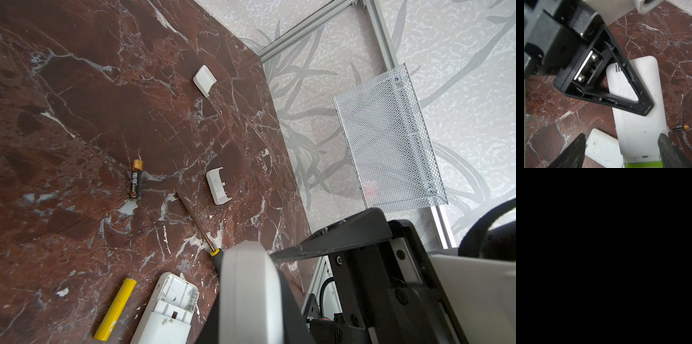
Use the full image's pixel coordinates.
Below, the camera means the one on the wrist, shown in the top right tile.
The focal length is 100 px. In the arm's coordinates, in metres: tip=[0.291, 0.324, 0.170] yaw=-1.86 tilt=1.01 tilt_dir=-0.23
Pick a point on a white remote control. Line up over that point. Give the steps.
White remote control: pixel (636, 125)
Where the gripper would land: (620, 138)
Error right in the picture ≈ 0.018 m
Error up in the picture ≈ 0.010 m
Picture right, in the arm's axes = (cos(yaw), sin(yaw)) = (cos(-1.86), sin(-1.86)) = (-0.285, -0.958)
Picture up, in the arm's axes = (-sin(yaw), cos(yaw)) = (0.958, -0.285)
Move = error right * picture right + error up * picture up = 0.018 * (-0.285, -0.958) + 0.010 * (0.958, -0.285) = (0.004, -0.020) m
New position = tip + move = (0.291, 0.324) + (0.004, -0.020) = (0.295, 0.304) m
Length of the move = sqrt(0.004^2 + (-0.020)^2) = 0.02040 m
Lined up before the move (within 0.02 m)? 0.02040 >= 0.02, so no
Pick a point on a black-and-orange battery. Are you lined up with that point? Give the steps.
Black-and-orange battery: pixel (678, 128)
Where the gripper would land: (620, 138)
Error right in the picture ≈ 0.126 m
Error up in the picture ≈ 0.024 m
Picture right, in the arm's axes = (cos(yaw), sin(yaw)) = (cos(-1.86), sin(-1.86)) = (-0.285, -0.958)
Picture up, in the arm's axes = (-sin(yaw), cos(yaw)) = (0.958, -0.285)
Move = error right * picture right + error up * picture up = 0.126 * (-0.285, -0.958) + 0.024 * (0.958, -0.285) = (-0.013, -0.128) m
New position = tip + move = (0.291, 0.324) + (-0.013, -0.128) = (0.278, 0.196) m
Length of the move = sqrt((-0.013)^2 + (-0.128)^2) = 0.129 m
Lined up (within 0.02 m)? 0.129 >= 0.02, so no
